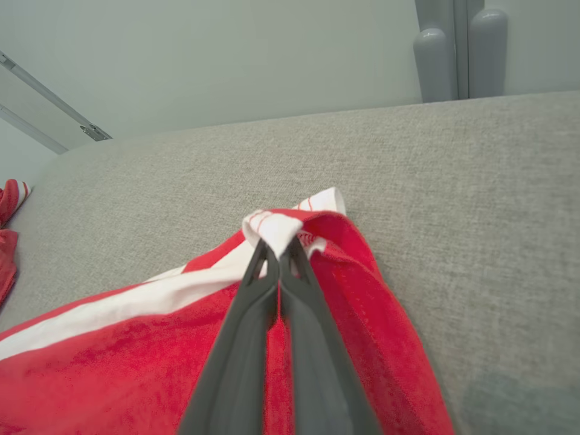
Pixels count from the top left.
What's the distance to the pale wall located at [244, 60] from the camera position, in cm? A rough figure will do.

46 cm

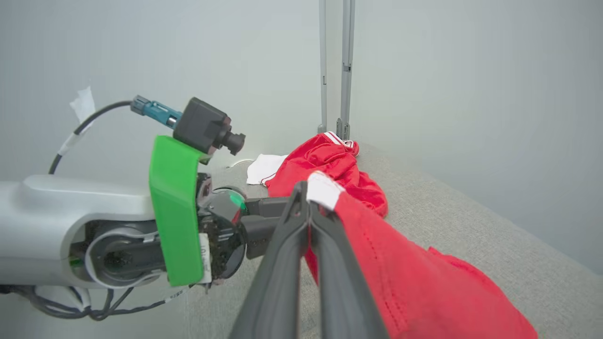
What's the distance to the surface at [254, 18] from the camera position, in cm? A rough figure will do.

70 cm

